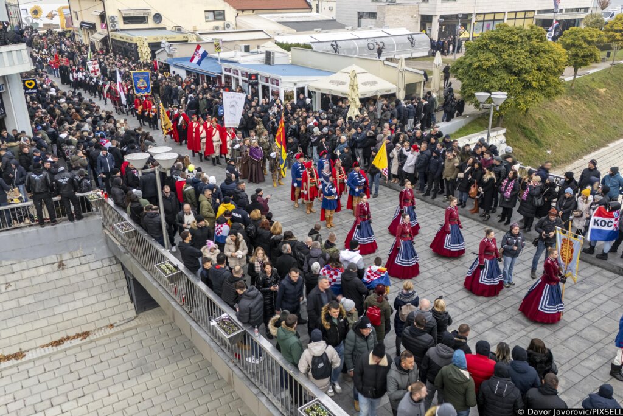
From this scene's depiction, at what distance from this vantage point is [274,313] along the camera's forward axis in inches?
389

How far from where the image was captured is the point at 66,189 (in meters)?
13.8

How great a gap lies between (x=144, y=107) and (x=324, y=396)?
20944mm

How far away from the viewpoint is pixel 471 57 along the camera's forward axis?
2608cm

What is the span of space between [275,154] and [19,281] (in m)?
8.16

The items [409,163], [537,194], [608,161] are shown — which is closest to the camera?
[537,194]

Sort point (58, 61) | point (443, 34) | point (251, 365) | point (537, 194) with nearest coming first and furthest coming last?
1. point (251, 365)
2. point (537, 194)
3. point (58, 61)
4. point (443, 34)

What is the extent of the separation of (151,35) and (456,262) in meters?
38.3

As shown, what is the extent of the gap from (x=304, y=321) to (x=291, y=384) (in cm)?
204

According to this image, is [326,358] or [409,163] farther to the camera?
[409,163]

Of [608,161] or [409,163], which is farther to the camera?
[608,161]

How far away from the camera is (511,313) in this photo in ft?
34.6

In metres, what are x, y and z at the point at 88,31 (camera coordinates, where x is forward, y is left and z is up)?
(51.56, 21.85, 17.26)

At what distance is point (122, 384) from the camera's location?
42.3ft

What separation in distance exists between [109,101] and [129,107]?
550cm

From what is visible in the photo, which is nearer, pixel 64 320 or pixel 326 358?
pixel 326 358

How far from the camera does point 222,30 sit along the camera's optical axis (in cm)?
5194

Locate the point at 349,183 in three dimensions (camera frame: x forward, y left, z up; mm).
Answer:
(14695, -1062, 671)

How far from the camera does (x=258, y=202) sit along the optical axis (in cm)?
1262

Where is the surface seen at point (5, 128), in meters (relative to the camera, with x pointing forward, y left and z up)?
(19.91, 11.57, 3.03)

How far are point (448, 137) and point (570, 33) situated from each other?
24.5 m

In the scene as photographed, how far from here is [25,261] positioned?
45.6 ft

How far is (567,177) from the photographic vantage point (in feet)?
43.3
